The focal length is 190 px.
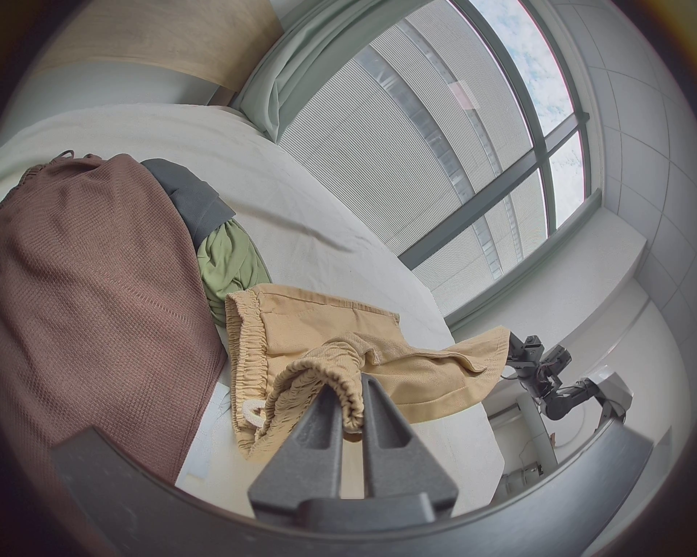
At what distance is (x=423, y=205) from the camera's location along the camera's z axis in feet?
3.999

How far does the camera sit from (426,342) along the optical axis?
65.9cm

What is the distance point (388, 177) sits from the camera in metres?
1.065

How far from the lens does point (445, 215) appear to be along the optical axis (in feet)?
4.232

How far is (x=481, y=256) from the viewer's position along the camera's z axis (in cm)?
145.8

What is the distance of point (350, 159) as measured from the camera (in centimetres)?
97.0

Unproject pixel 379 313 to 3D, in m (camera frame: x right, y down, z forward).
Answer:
(0.081, 0.089, 0.479)

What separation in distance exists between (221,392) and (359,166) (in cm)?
118.0

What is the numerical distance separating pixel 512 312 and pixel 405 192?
162.4cm

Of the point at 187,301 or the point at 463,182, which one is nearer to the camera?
the point at 187,301

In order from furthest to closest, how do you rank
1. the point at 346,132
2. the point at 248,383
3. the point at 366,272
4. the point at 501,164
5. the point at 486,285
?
the point at 486,285, the point at 501,164, the point at 346,132, the point at 366,272, the point at 248,383

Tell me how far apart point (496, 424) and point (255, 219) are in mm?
2784

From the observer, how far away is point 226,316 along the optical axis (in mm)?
168

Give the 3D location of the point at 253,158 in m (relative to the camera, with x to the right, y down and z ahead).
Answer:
(-0.286, -0.369, 0.473)

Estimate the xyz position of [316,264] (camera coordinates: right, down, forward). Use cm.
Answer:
(-6.7, -3.3, 39.4)

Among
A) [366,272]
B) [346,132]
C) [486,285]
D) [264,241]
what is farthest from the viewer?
[486,285]

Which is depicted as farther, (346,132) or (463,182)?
(463,182)

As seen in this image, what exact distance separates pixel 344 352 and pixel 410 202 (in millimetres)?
1321

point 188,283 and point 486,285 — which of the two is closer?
point 188,283

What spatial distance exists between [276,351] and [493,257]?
1957 mm

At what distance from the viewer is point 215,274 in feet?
0.577

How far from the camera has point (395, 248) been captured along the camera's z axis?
145.7 cm

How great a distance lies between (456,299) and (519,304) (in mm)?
684
